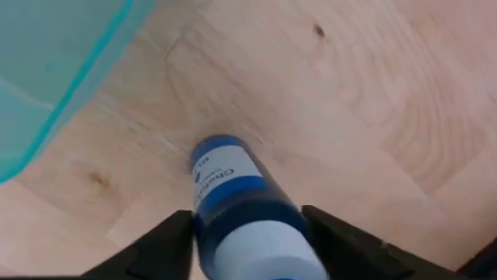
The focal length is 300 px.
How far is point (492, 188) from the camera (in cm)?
19.4
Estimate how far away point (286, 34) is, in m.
0.141
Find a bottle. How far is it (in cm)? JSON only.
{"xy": [261, 266], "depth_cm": 6.6}
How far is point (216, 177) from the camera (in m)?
0.105
